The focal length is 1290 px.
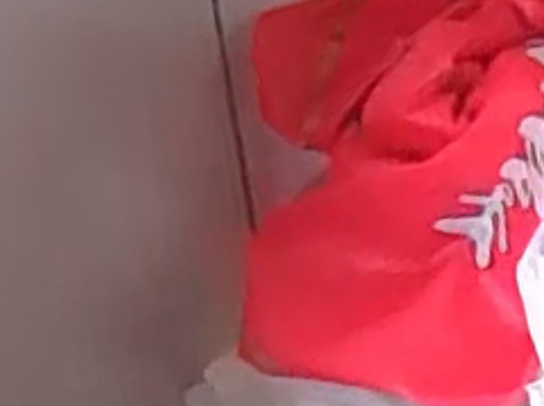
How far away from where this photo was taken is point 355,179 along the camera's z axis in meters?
0.414

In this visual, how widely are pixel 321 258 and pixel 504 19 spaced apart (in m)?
0.105

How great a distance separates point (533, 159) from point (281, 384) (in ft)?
0.424

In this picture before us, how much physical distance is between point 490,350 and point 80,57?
17.7 cm

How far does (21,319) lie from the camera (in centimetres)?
51.9

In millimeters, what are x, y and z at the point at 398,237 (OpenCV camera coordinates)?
(42, 12, 427)

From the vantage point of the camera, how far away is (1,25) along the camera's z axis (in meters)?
0.456

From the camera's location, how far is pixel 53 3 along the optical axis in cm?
45.2

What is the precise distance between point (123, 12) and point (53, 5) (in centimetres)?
2.3

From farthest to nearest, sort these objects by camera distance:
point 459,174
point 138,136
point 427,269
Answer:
1. point 138,136
2. point 427,269
3. point 459,174

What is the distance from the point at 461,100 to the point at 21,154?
7.10 inches

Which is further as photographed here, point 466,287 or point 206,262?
point 206,262

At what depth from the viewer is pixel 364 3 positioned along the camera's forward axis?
1.461ft

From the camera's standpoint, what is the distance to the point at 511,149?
1.292ft

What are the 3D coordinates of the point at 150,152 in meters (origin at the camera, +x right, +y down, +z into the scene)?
(-0.045, -0.019, 0.490)

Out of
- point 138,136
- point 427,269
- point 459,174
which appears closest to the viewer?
point 459,174

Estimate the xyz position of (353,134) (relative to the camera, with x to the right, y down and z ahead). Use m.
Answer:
(0.026, -0.022, 0.420)

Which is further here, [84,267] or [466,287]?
[84,267]

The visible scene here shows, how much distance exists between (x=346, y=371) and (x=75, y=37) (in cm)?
15.0

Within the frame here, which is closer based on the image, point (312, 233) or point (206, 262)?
point (312, 233)

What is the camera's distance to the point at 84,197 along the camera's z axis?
0.500 metres

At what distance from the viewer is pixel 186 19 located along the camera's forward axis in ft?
1.498

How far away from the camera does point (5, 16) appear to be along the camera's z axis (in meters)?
0.454
